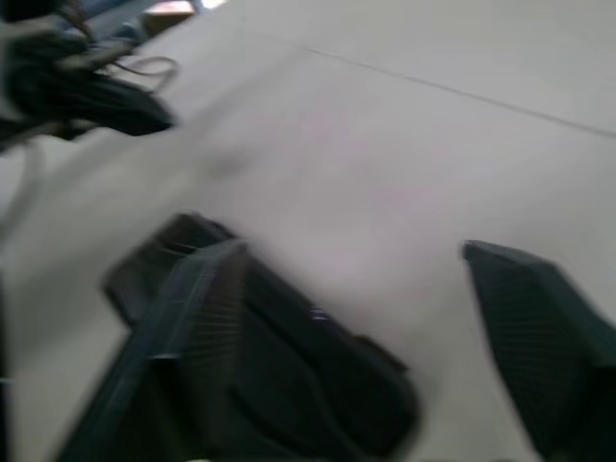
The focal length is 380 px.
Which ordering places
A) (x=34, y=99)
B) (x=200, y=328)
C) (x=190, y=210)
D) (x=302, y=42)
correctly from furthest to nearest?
1. (x=302, y=42)
2. (x=190, y=210)
3. (x=34, y=99)
4. (x=200, y=328)

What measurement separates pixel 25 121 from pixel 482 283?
29.0 cm

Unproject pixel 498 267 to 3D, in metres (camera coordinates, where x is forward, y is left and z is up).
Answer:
(0.085, -0.044, -0.008)

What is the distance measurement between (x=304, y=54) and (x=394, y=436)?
42.3 centimetres

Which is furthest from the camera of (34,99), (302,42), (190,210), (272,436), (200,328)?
(302,42)

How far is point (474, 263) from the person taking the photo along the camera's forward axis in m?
0.10

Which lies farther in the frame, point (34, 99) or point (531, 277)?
point (34, 99)

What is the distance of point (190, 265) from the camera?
76 mm

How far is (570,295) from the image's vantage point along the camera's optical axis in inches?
2.67

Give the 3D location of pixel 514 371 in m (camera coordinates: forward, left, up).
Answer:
(0.077, -0.043, -0.029)

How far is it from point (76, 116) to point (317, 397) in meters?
0.24

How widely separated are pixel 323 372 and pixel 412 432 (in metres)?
0.05

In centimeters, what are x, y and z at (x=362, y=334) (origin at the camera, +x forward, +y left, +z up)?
(19.7, -3.0, -5.3)

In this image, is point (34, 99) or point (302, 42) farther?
point (302, 42)

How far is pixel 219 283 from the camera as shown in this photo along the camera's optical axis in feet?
0.25

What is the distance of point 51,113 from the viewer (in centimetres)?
25.6

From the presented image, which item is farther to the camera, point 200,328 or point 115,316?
point 115,316

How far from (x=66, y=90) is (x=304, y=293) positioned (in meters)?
0.21

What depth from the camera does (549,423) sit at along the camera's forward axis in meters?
0.07

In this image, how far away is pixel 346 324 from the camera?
0.672ft

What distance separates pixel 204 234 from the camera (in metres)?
0.26

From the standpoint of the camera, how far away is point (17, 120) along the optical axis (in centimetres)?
24.7
